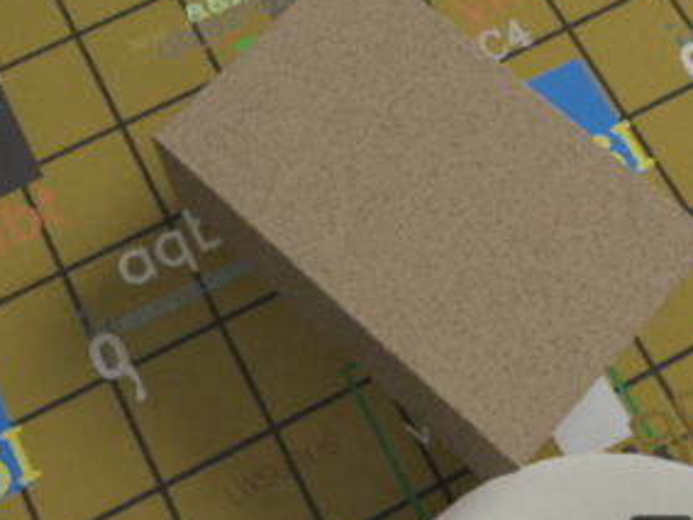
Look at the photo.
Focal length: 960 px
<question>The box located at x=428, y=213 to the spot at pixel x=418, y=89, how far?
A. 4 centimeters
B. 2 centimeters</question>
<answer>A.</answer>
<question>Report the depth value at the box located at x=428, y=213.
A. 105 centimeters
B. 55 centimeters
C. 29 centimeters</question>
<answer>C.</answer>
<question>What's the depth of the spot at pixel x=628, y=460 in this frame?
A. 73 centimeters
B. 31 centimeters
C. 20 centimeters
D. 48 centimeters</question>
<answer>B.</answer>
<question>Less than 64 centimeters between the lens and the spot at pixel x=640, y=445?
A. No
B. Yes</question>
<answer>B.</answer>
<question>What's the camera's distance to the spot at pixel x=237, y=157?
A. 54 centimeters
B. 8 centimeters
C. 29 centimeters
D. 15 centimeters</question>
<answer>C.</answer>
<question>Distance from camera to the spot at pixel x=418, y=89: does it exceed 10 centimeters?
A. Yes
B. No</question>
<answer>A.</answer>
